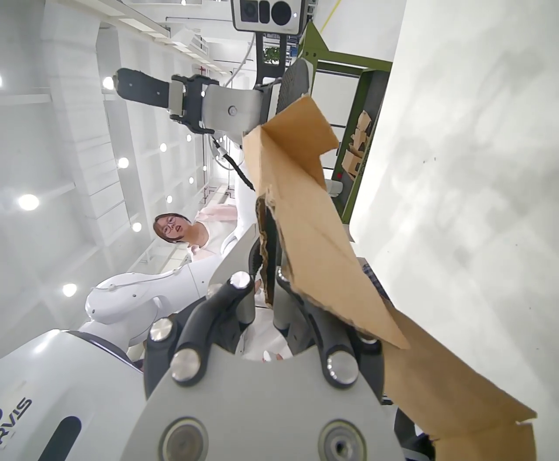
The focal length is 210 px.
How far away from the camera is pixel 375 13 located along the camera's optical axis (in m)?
1.558

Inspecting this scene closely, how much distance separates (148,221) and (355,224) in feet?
17.280

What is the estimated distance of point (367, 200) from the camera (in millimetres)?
510

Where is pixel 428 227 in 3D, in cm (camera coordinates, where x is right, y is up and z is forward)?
(23.8, -0.7, 30.6)

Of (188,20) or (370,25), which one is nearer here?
(370,25)

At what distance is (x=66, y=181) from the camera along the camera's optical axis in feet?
11.049

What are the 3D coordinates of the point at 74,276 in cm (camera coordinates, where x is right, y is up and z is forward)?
(-338.2, -91.2, 335.4)

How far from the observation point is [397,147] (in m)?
0.395

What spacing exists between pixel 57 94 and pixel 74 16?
1.354m

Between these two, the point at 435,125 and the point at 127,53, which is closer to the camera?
the point at 435,125

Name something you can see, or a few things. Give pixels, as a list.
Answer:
- carton [301,227]

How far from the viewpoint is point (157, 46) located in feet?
14.835

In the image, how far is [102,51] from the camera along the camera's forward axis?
3.571m

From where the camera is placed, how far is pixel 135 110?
417.5cm

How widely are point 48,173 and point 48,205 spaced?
520 millimetres

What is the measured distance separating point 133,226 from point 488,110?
5.457 m

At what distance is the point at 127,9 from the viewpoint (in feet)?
10.571

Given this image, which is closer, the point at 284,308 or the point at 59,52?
the point at 284,308
